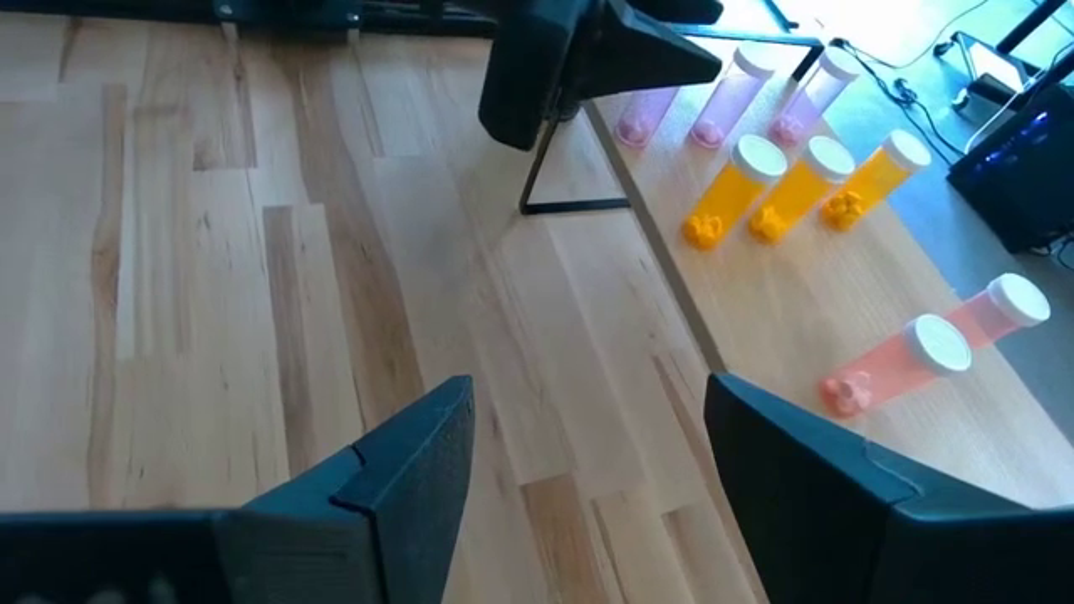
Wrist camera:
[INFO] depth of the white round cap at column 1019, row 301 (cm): 25
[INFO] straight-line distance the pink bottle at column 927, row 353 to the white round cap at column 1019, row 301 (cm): 7
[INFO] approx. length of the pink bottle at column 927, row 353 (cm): 7
